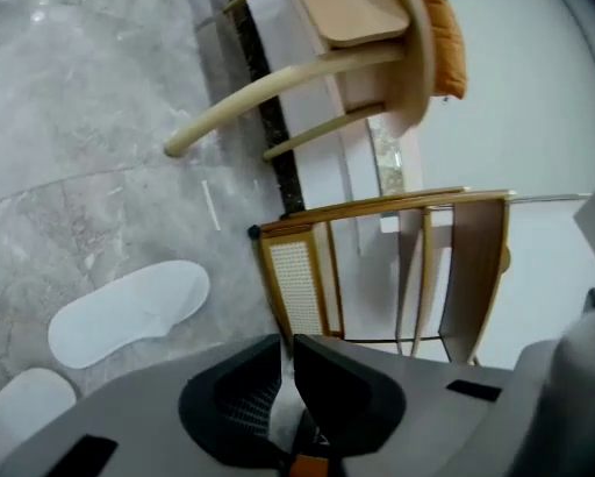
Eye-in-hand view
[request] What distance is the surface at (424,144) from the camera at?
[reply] 594 mm
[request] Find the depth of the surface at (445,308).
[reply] 603 mm
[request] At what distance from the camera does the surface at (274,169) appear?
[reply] 705 mm
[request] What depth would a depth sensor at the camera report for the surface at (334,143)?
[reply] 605 mm
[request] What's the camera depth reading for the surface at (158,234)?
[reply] 255 mm
